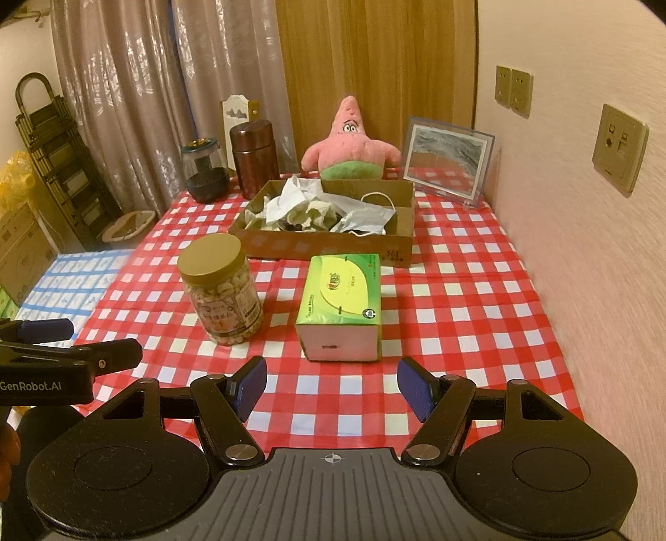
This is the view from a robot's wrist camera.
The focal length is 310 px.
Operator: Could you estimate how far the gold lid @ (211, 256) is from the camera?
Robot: I'd estimate 38.6 cm.
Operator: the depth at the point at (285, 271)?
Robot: Looks like 55.3 cm.
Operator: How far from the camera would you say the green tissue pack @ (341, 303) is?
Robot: About 36.6 cm.
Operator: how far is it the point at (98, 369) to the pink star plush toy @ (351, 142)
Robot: About 68.4 cm apart.
